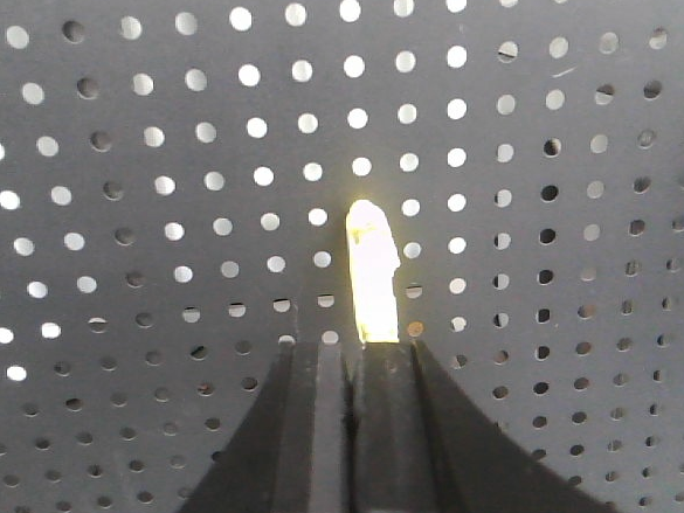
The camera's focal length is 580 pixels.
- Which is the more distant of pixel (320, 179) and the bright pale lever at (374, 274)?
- Pixel (320, 179)
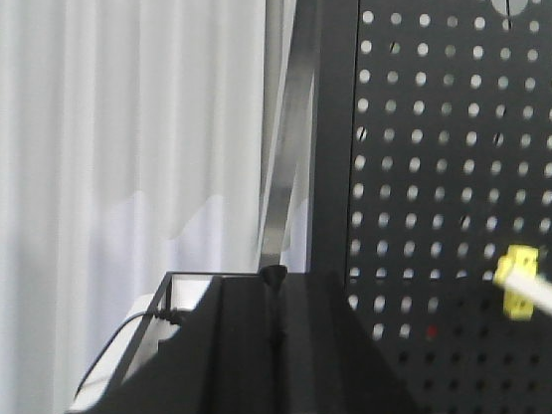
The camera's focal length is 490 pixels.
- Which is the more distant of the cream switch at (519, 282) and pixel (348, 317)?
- The cream switch at (519, 282)
